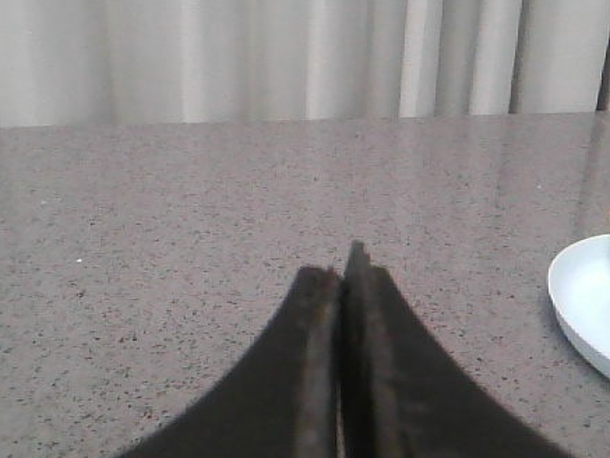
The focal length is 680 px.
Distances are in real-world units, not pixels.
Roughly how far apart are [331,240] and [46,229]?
20.9 centimetres

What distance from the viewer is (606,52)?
0.79 meters

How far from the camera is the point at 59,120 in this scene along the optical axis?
28.51 inches

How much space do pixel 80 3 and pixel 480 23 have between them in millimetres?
427

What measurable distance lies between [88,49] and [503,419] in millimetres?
708

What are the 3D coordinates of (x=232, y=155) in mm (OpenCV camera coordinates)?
(-69, -70, 655)

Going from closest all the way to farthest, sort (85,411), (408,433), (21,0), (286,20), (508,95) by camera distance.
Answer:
(408,433)
(85,411)
(21,0)
(286,20)
(508,95)

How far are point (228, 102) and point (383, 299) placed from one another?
2.182 ft

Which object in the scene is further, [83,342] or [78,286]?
[78,286]

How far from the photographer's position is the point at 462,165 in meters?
0.64

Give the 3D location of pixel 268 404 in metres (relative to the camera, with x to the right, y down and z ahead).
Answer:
(-0.004, 0.019, 0.077)

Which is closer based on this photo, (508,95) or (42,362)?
(42,362)

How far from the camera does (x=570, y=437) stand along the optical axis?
337mm

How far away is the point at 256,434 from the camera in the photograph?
70 millimetres

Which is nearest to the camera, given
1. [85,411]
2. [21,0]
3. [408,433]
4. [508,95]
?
[408,433]

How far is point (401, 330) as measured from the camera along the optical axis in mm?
96

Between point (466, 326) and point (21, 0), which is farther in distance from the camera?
point (21, 0)

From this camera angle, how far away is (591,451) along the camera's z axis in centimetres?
32.9

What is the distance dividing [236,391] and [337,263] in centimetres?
40.0

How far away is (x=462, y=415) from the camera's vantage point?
75 millimetres

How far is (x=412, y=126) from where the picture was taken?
74.3 cm

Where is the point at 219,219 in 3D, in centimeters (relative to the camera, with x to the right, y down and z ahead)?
(-6.6, -0.7, 53.7)

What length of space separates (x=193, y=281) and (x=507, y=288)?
20.6 centimetres
